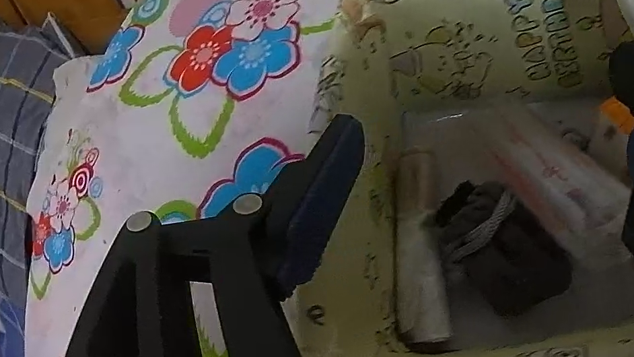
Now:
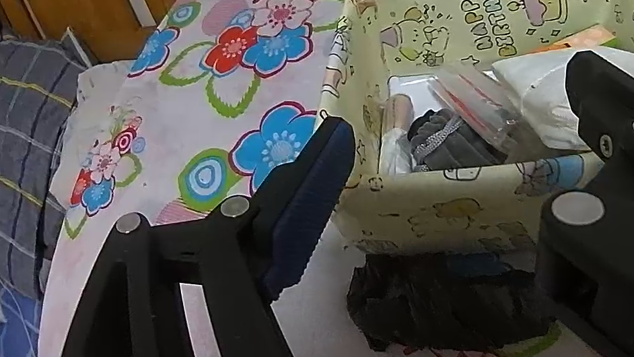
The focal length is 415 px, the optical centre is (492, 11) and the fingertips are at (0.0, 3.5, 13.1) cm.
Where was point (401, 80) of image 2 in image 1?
[420, 118]
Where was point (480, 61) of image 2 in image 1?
[531, 94]
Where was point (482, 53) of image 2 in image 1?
[536, 83]
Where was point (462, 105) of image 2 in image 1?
[515, 175]
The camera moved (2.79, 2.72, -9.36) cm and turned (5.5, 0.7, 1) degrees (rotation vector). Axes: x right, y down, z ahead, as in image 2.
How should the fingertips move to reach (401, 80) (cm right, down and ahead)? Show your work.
Match in image 1: (420, 118)
Lens distortion: small
Without the rotation = (420, 118) rotated by (-5.5, -0.7, -1) degrees = (415, 163)
Disparity in y = 163 - 80 = 83 px
Pixels from centre = 163 - 11 = 152 px
Depth = (focal length * move down - pixels from centre * move ahead) / disparity = (415 * 2.72 - 152 * (-9.36)) / 83 = (1128.8 - (-1422.72)) / 83 = 2551.52 / 83 = 30.7 cm
Right of the camera: about -6.9 cm
Down from the camera: about 5.2 cm
Offset = (right, down, depth) - fingertips = (-6.9, 5.2, 30.7) - (0.0, 3.5, 13.1) = (-6.9, 1.7, 17.6) cm
Would the fingertips close on that exact spot? no
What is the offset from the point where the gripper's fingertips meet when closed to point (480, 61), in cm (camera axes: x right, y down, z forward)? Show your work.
Match in image 1: (531, 94)
Lens distortion: small
Without the rotation = (531, 94) rotated by (-5.5, -0.7, -1) degrees = (529, 136)
Disparity in y = 136 - 61 = 75 px
Pixels from centre = 136 - 11 = 125 px
Depth = (focal length * move down - pixels from centre * move ahead) / disparity = (415 * 2.72 - 125 * (-9.36)) / 75 = (1128.8 - (-1170)) / 75 = 2298.8 / 75 = 30.7 cm
Right of the camera = (x - centre x) * depth / focal length = (480 - 492) * 30.7 / 415 = -0.9 cm
Down from the camera = (y - centre y) * depth / focal length = (61 - 11) * 30.7 / 415 = 3.7 cm
Offset = (right, down, depth) - fingertips = (-0.9, 3.7, 30.7) - (0.0, 3.5, 13.1) = (-0.9, 0.2, 17.6) cm
Would the fingertips close on that exact spot? no
